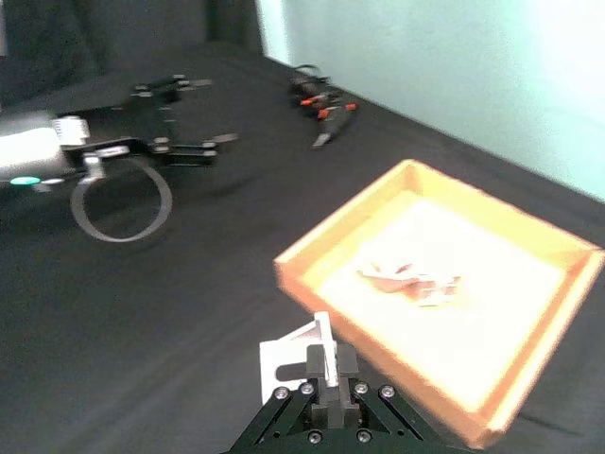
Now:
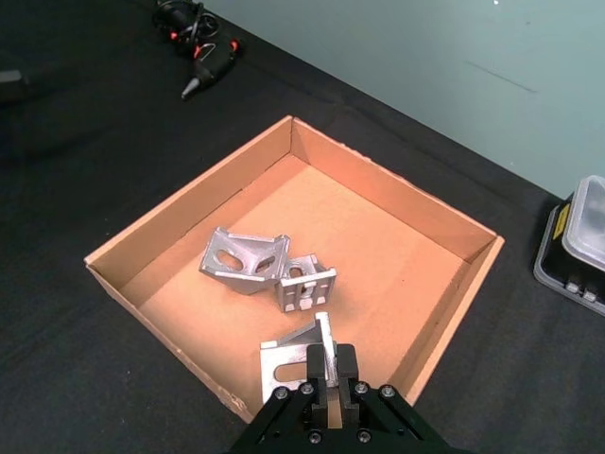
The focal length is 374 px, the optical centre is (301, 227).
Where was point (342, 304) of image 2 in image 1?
[465, 301]
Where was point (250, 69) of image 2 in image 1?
[363, 125]
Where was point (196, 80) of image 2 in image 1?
[326, 135]
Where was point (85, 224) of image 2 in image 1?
[258, 240]
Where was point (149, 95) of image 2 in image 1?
[288, 147]
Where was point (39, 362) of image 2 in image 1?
[244, 333]
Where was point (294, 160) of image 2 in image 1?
[410, 193]
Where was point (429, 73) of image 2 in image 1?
[512, 120]
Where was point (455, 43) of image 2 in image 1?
[537, 94]
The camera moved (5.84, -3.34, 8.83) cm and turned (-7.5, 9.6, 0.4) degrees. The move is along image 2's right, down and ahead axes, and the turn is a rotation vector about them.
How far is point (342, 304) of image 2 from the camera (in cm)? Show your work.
Same point in image 1: (465, 301)
Lens distortion: small
Corrected for the turn = (465, 301) rotated by (7.5, -9.6, -0.4) degrees = (393, 248)
Parallax in y = 248 - 304 = -56 px
Pixels from centre = 248 - 227 = 21 px
Depth = (focal length * move down - pixels from centre * move ahead) / parallax = (374 * (-3.34) - 21 * 8.83) / (-56) = (-1249.16 - 185.43) / (-56) = -1434.59 / (-56) = 25.6 cm
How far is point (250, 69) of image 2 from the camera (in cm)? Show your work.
Same point in image 1: (363, 125)
Lens distortion: small
Corrected for the turn = (363, 125) rotated by (7.5, -9.6, -0.4) degrees = (300, 72)
Parallax in x = 300 - 250 = 50 px
Pixels from centre = 300 - 301 = -1 px
Depth = (focal length * move right - pixels from centre * move ahead) / parallax = (374 * 5.84 - (-1) * 8.83) / 50 = (2184.16 - (-8.83)) / 50 = 2192.99 / 50 = 43.9 cm
